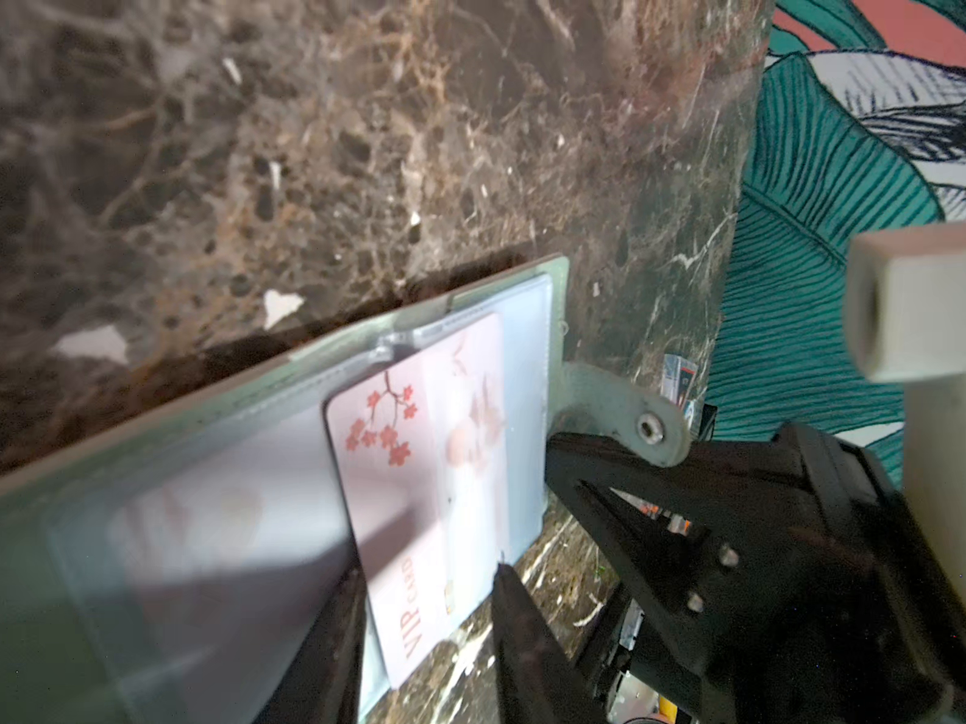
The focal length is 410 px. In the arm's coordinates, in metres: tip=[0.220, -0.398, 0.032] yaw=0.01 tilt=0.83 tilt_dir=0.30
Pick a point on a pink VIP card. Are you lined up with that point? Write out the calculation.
Pink VIP card: pixel (417, 425)
Going straight down, the gripper lands at: (387, 565)
Offset right in the image ≈ 0.010 m
Offset up in the image ≈ 0.032 m
Image right, in the arm's axes = (cos(yaw), sin(yaw)) = (cos(0.01), sin(0.01)) = (1.000, 0.010)
Image up, in the arm's axes = (-sin(yaw), cos(yaw)) = (-0.010, 1.000)
Move = offset right · image right + offset up · image up = 0.010 · (1.000, 0.010) + 0.032 · (-0.010, 1.000) = (0.010, 0.032) m
New position = tip + move = (0.220, -0.398) + (0.010, 0.032) = (0.230, -0.366) m
Distance to move = √(0.010² + 0.032²) = 0.034 m
Lined up (within 0.02 m)? 0.034 ≥ 0.02, so no
